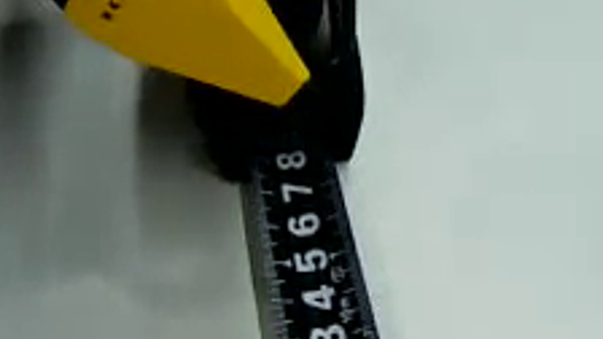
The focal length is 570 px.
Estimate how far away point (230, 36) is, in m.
0.111
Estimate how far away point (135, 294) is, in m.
0.144
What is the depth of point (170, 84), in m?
0.183
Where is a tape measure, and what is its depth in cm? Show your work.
Pixel: (318, 318)
Endpoints: (265, 323), (367, 297)
Span in pixels = √((367 − 265)² + (323 − 297)²) = 105 px
Physical span ≈ 2.3 cm
Distance = focal length × physical span ÷ span in pixels = 570 × 2.3 ÷ 105 = 12.5 cm
